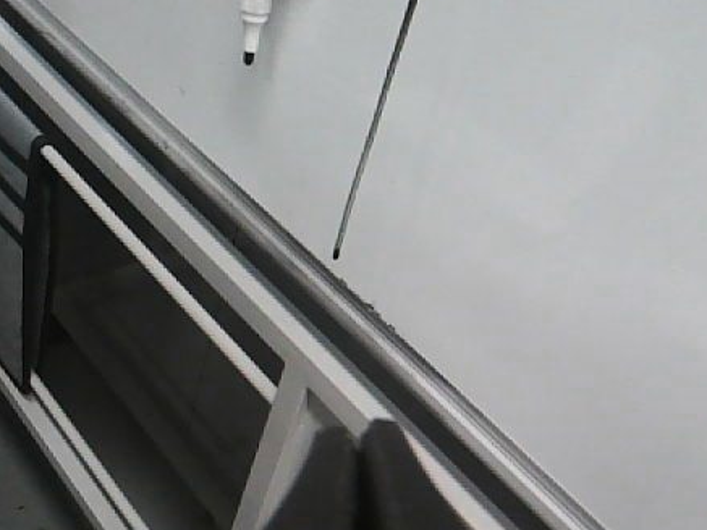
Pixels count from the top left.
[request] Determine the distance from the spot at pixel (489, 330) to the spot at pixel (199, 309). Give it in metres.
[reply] Approx. 0.237 metres.
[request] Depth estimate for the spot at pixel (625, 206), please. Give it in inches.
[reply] Approx. 11.1 inches.
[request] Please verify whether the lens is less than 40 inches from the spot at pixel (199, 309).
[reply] Yes.
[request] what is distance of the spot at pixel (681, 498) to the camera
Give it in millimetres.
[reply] Approx. 300 millimetres.
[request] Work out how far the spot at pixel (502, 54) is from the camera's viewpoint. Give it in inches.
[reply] Approx. 11.9 inches.
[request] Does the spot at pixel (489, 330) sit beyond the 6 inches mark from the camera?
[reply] Yes.
